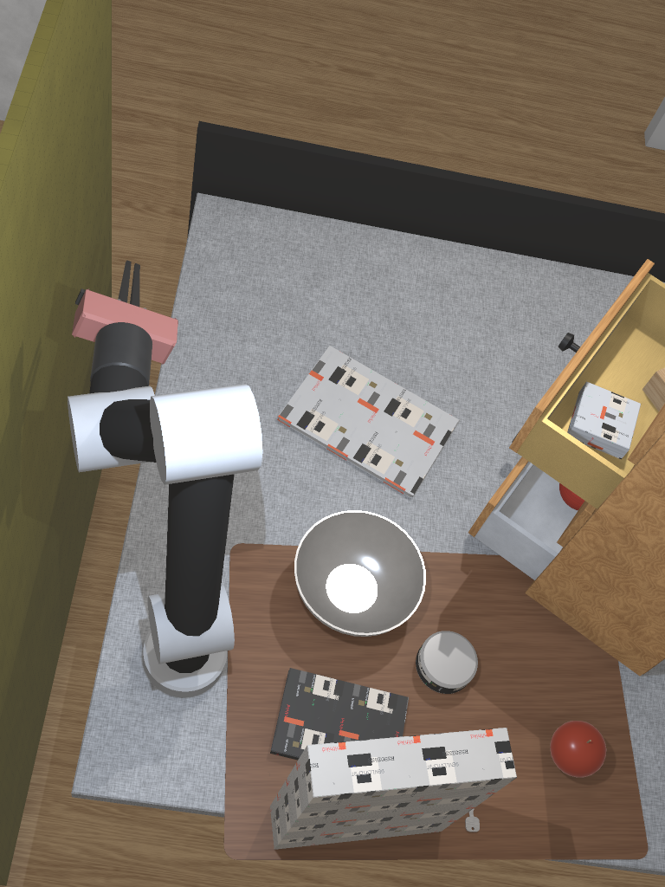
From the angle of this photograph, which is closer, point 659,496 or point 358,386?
point 659,496

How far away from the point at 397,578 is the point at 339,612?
10.1cm

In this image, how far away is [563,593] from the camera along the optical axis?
1.601 meters

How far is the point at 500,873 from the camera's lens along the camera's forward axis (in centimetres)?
235.5

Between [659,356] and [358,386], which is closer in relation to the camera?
[659,356]

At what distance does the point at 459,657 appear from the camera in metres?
1.557

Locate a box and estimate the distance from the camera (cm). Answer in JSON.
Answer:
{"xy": [389, 786], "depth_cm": 116.1}

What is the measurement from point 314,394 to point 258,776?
611 millimetres

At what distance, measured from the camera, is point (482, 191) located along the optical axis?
1.876 meters

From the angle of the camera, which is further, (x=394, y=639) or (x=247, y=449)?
(x=394, y=639)

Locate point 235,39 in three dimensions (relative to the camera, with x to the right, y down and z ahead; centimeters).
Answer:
(-30.9, -129.3, 348.7)

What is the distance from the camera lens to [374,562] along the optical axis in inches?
64.41

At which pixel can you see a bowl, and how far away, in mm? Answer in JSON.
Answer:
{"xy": [359, 573], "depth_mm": 1627}

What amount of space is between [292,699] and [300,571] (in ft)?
0.601

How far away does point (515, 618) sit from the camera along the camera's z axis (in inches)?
64.60

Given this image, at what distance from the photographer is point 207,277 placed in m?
1.855

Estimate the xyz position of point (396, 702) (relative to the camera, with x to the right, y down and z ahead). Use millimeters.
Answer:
(89, 363, 1530)

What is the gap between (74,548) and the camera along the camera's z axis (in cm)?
237.1

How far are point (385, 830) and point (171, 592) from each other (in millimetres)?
423
